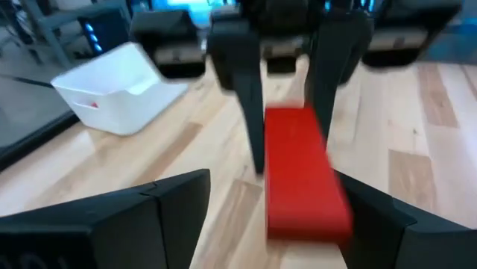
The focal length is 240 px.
### Please report the distance between the lens and the white bin at <133, 96>. I need it in centimetres. Return JSON.
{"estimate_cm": 36.5}

### In the photo, does the white bin at <133, 96> appear to the left of the hand? Return JSON.
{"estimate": true}

### Say the depth of the red block at <308, 211>. I need it in centimetres. Return JSON.
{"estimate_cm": 7.3}

### Would you say the red block at <308, 211> is left or right of the gripper? Return JSON.
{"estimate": "right"}

